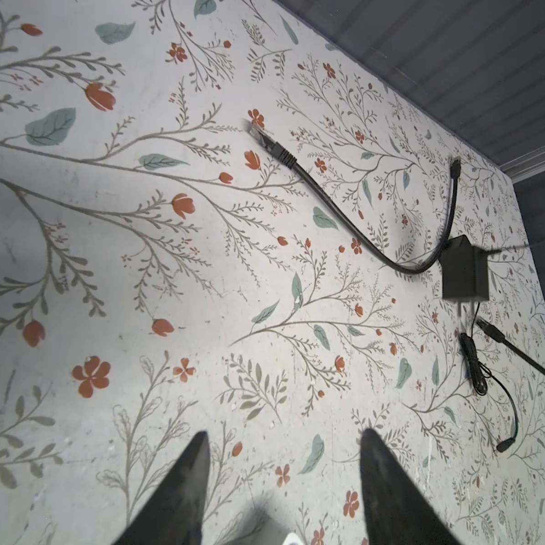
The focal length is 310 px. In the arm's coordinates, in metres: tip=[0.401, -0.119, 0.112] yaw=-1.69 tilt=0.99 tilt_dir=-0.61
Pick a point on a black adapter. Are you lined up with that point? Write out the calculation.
Black adapter: at (464, 273)
Spot straight below the gripper: (178, 428)
Offset right in the image ~ 0.334 m
Offset up in the image ~ 0.148 m
Image right, in the arm's axes = (cos(yaw), sin(yaw)) = (cos(-1.69), sin(-1.69)) = (-0.119, -0.993)
Image up, in the arm's axes = (-sin(yaw), cos(yaw)) = (0.993, -0.119)
Move = offset right * image right + offset up * image up = 0.334 * (-0.119, -0.993) + 0.148 * (0.993, -0.119) = (0.107, -0.349) m
Goal = tip + move = (0.401, -0.119) + (0.107, -0.349) = (0.508, -0.468) m
Length of the move = sqrt(0.107**2 + (-0.349)**2) = 0.365 m
Lined up (within 0.02 m)? 0.365 >= 0.02, so no
